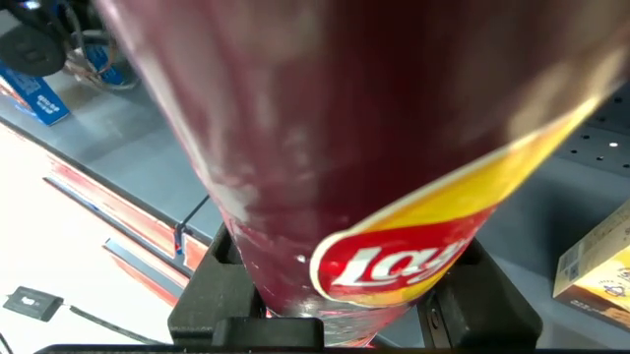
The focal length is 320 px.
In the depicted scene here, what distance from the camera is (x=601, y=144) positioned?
1.078 feet

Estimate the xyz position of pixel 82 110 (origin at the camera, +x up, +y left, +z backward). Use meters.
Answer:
(0.105, 0.370, -0.514)

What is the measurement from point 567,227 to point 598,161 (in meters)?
0.092

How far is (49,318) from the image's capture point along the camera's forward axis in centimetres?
133.2

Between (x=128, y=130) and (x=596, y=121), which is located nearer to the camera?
(x=596, y=121)

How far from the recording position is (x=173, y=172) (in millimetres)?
406

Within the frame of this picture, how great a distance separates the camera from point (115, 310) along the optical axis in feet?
4.450

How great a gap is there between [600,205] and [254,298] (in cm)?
37.9

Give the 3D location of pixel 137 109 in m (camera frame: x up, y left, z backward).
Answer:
(0.103, 0.273, -0.499)

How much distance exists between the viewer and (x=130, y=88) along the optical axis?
0.538m

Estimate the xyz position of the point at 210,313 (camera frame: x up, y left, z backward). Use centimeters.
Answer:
(-3.2, 2.5, -7.6)

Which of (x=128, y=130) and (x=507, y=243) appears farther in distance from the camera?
(x=128, y=130)

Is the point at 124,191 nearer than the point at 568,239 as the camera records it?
No

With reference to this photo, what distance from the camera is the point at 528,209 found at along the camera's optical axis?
1.058 ft

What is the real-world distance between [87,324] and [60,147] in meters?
1.228

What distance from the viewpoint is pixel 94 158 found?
0.434 m

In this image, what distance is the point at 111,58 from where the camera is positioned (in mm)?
512

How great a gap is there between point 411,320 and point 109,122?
48.9cm

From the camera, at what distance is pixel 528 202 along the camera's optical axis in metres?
0.328

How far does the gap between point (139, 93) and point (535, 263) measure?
0.579 meters

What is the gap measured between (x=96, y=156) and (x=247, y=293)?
455mm
